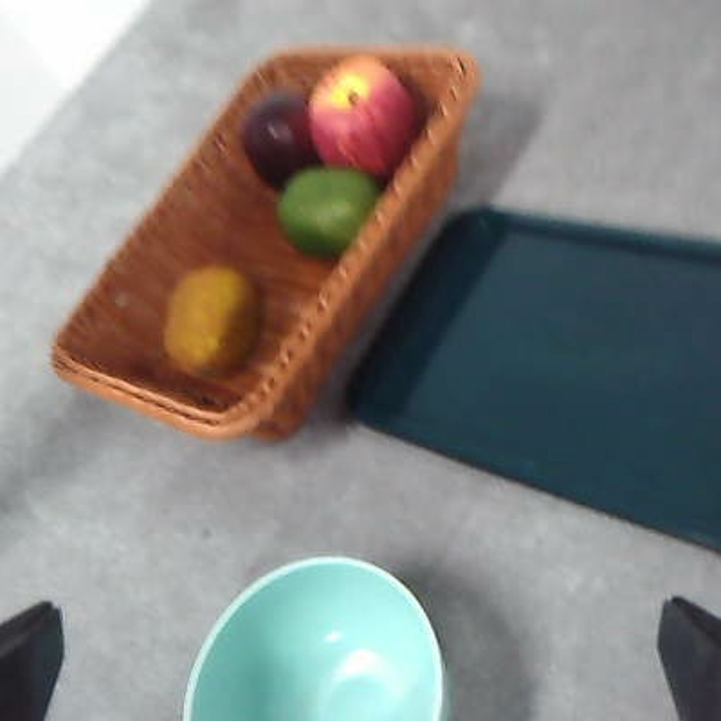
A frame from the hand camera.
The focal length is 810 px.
Operator: Operator question: how far should I jog the arm left/right and up/down to center on the bowl at [314, 705], in centimeters? Roughly is fine. Digits only. Positive means right and down.
Robot: (-2, 19)
Operator: Need depth of the bowl at [314, 705] from the camera. Measure in centimeters. Roughly is fine. Digits only.
Robot: 39
Operator: Quick check: fingertips to the dark teal plate at [635, 379], along the approach axis, how far, in centimeters? Roughly is fine. Digits only.
Robot: 29
Operator: The dark teal plate at [635, 379] on the left side of the tool?
Robot: nope
